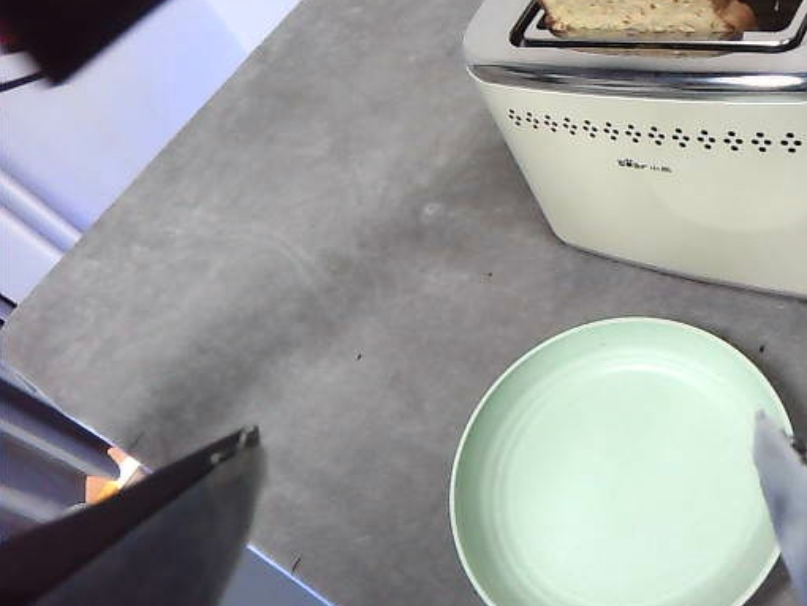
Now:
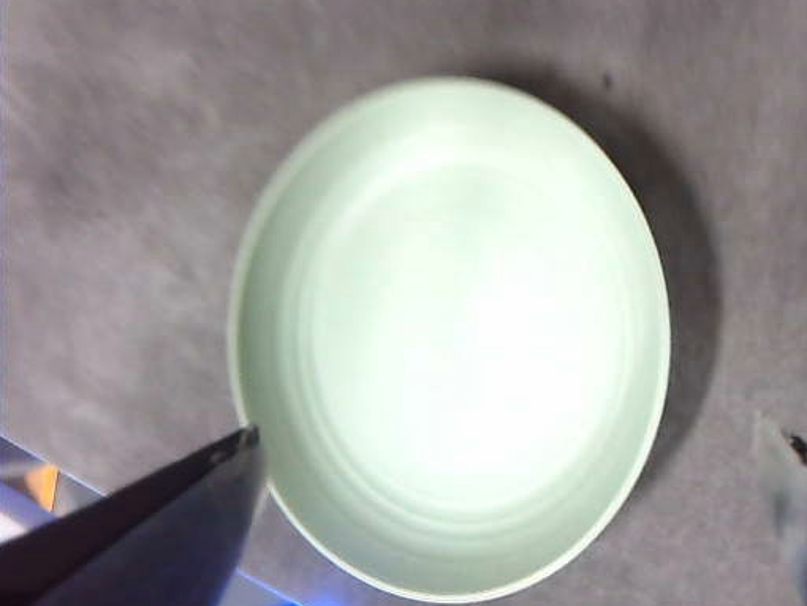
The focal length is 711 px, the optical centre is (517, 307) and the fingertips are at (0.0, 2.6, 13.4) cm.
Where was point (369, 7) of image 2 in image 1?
[607, 275]
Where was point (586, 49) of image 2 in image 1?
[750, 328]
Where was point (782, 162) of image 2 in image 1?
out of view
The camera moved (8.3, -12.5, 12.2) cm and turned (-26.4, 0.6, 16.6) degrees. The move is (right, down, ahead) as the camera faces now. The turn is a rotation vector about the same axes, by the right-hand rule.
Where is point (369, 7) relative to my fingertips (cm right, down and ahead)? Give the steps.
In image 1: (607, 275)
Lens distortion: small
Corrected for the turn = (607, 275) rotated by (26.4, -0.6, -16.6) degrees = (545, -110)
Parallax in x = 545 - 369 = 176 px
Pixels from centre = 545 - 517 = 28 px
Depth = (focal length * move right - pixels from centre * move ahead) / parallax = (711 * 8.3 - 28 * 12.2) / 176 = (5901.3 - 341.6) / 176 = 5559.7 / 176 = 31.6 cm
Right of the camera = (x - centre x) * depth / focal length = (369 - 517) * 31.6 / 711 = -6.6 cm
Down from the camera = (y - centre y) * depth / focal length = (7 - 307) * 31.6 / 711 = -13.3 cm
Offset = (right, down, depth) - fingertips = (-6.6, -13.3, 31.6) - (0.0, 2.6, 13.4) = (-6.6, -15.9, 18.2) cm
If I closed now, would that point be between the fingertips? no
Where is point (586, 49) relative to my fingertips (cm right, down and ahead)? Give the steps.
In image 1: (750, 328)
Lens distortion: small
Corrected for the turn = (750, 328) rotated by (26.4, -0.6, -16.6) degrees = (714, -94)
Parallax in y = -94 - 49 = -143 px
Pixels from centre = -94 - 307 = -401 px
Depth = (focal length * move down - pixels from centre * move ahead) / parallax = (711 * (-12.5) - (-401) * 12.2) / (-143) = (-8887.5 - (-4892.2)) / (-143) = -3995.3 / (-143) = 27.9 cm
Right of the camera = (x - centre x) * depth / focal length = (586 - 517) * 27.9 / 711 = 2.7 cm
Down from the camera = (y - centre y) * depth / focal length = (49 - 307) * 27.9 / 711 = -10.1 cm
Offset = (right, down, depth) - fingertips = (2.7, -10.1, 27.9) - (0.0, 2.6, 13.4) = (2.7, -12.7, 14.5) cm
If I closed now, would that point be between the fingertips? no
